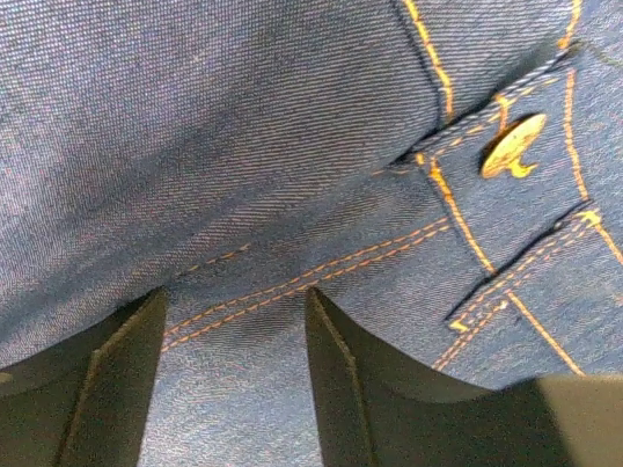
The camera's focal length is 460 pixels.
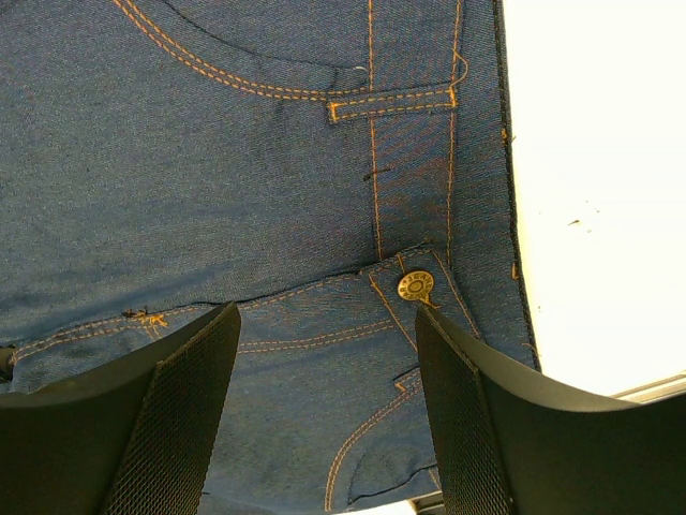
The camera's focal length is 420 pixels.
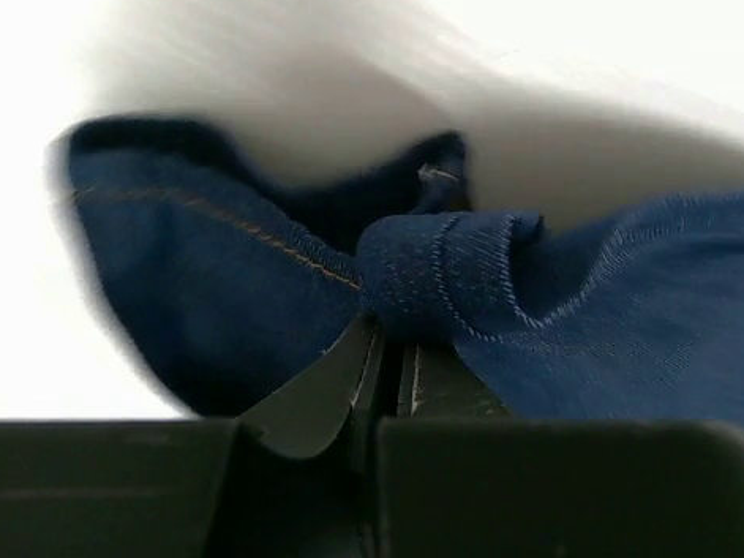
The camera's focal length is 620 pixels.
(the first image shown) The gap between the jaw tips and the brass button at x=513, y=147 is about 97 millimetres.
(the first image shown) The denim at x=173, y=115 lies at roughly 113 millimetres from the camera.
